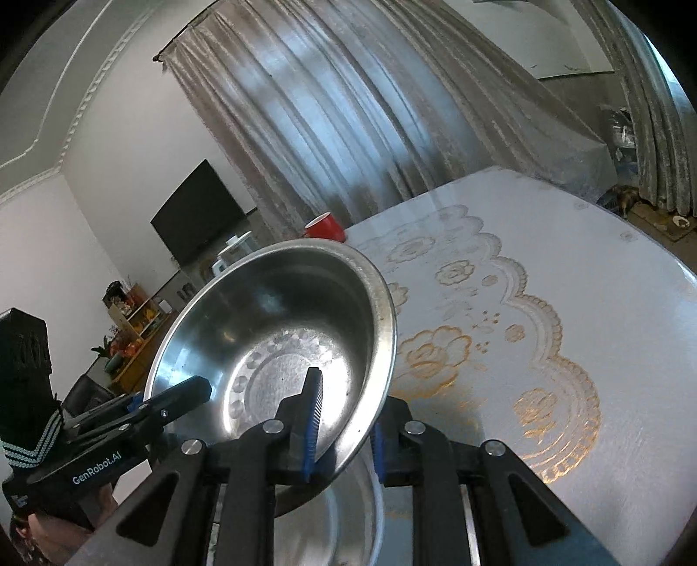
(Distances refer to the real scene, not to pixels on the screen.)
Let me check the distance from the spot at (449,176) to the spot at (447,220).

52.7 in

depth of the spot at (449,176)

59.9 in

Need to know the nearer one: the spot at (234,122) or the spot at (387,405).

The spot at (387,405)

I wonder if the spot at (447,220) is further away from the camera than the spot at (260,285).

Yes

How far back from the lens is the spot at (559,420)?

5.0 in

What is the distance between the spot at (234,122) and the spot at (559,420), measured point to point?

85.9 in

